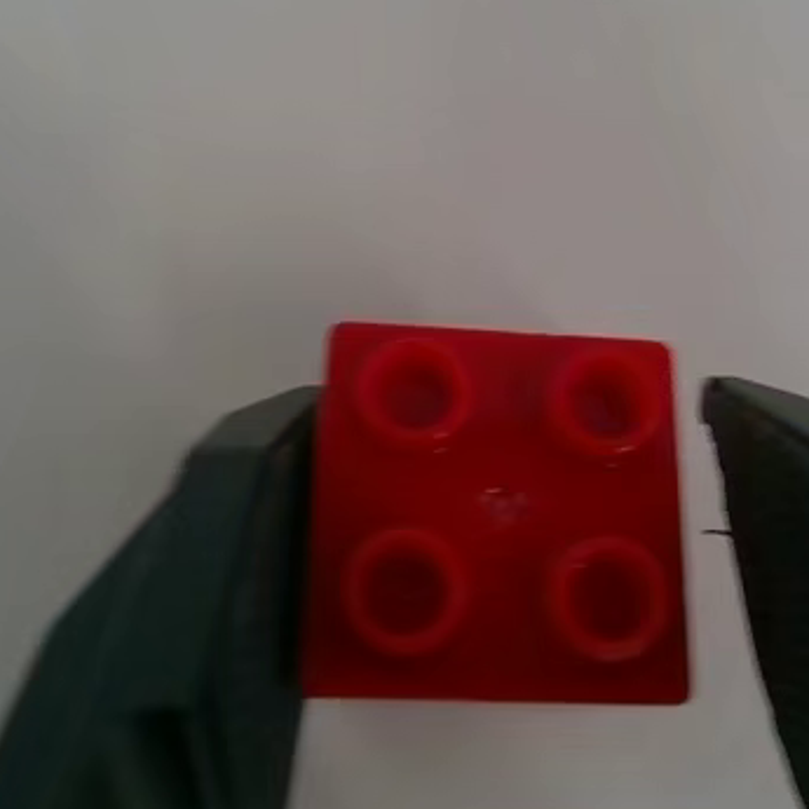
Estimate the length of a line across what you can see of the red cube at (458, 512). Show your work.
Actual size ≈ 3.3 cm
Opposite edges: (312, 509), (680, 519)
Size in pixels = √((680 - 312)² + (519 - 509)²) = 368 px
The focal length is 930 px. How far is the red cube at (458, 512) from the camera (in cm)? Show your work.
Depth = focal length · actual size / size in pixels = 930 · 3.3 / 368 = 8.3 cm
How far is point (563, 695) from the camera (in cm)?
8.0
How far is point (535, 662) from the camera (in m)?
0.080
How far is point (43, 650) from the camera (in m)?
0.062
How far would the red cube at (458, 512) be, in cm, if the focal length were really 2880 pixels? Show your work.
Depth = focal length · actual size / size in pixels = 2880 · 3.3 / 368 = 25.8 cm
